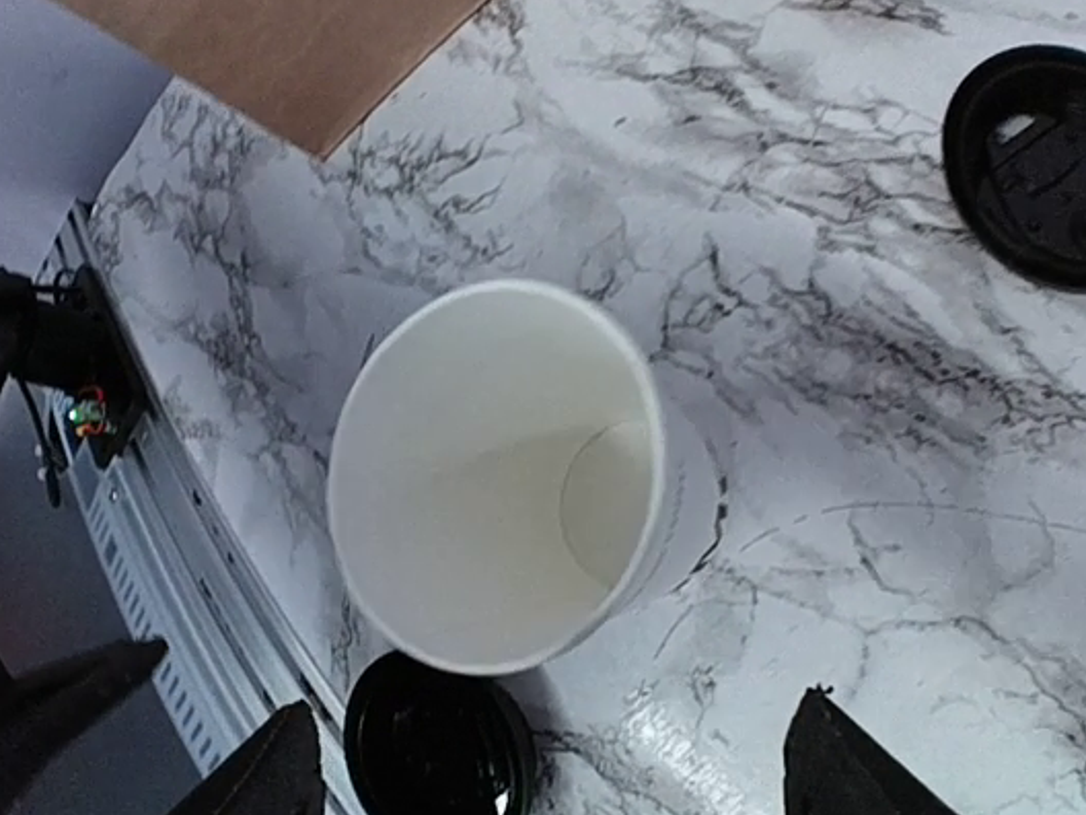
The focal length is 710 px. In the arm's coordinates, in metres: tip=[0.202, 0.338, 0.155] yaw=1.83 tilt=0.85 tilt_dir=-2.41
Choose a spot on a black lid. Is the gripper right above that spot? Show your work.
Black lid: at (1064, 163)
Where the gripper would land: (757, 647)
Gap right in the image: about 0.131 m
Gap up in the image: about 0.147 m
Image right, in the arm's axes = (cos(yaw), sin(yaw)) = (cos(1.83), sin(1.83)) = (-0.256, 0.967)
Image up, in the arm's axes = (-sin(yaw), cos(yaw)) = (-0.967, -0.256)
Move = gap right * image right + gap up * image up = 0.131 * (-0.256, 0.967) + 0.147 * (-0.967, -0.256) = (-0.176, 0.089) m
New position = tip + move = (0.202, 0.338) + (-0.176, 0.089) = (0.026, 0.427) m
Length of the move = sqrt((-0.176)^2 + 0.089^2) = 0.197 m
Lined up (within 0.02 m)? 0.197 >= 0.02, so no
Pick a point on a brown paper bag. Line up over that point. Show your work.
Brown paper bag: at (297, 5)
Where the gripper would land: (757, 647)
Gap right in the image: about -0.165 m
Gap up in the image: about 0.285 m
Image right, in the arm's axes = (cos(yaw), sin(yaw)) = (cos(1.83), sin(1.83)) = (-0.256, 0.967)
Image up, in the arm's axes = (-sin(yaw), cos(yaw)) = (-0.967, -0.256)
Move = gap right * image right + gap up * image up = -0.165 * (-0.256, 0.967) + 0.285 * (-0.967, -0.256) = (-0.233, -0.233) m
New position = tip + move = (0.202, 0.338) + (-0.233, -0.233) = (-0.031, 0.105) m
Length of the move = sqrt((-0.233)^2 + (-0.233)^2) = 0.330 m
Lined up already (within 0.02 m)? 0.330 >= 0.02, so no
